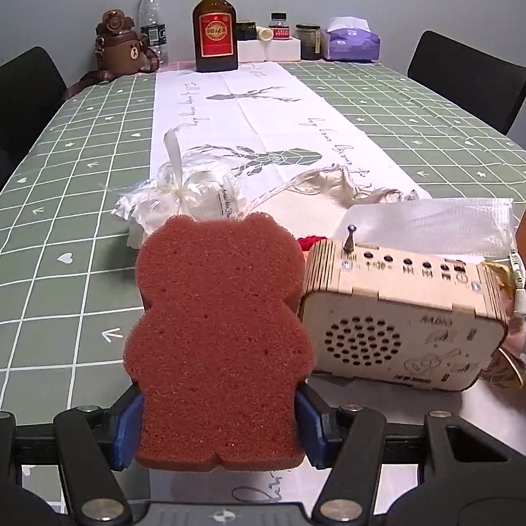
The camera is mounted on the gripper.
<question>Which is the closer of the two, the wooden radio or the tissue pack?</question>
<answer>the wooden radio</answer>
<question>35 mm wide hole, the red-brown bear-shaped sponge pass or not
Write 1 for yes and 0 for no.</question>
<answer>0</answer>
